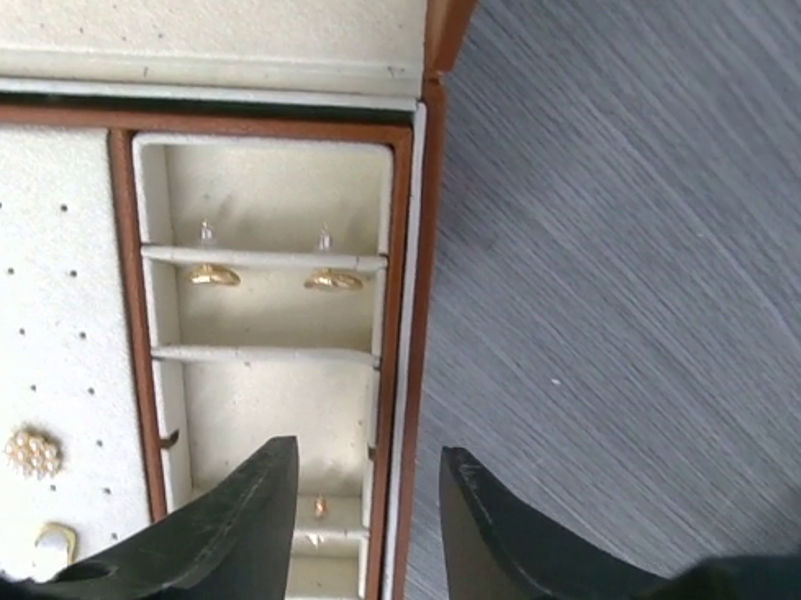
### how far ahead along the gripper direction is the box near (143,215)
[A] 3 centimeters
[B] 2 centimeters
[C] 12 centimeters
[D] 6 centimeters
A

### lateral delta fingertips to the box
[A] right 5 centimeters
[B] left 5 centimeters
B

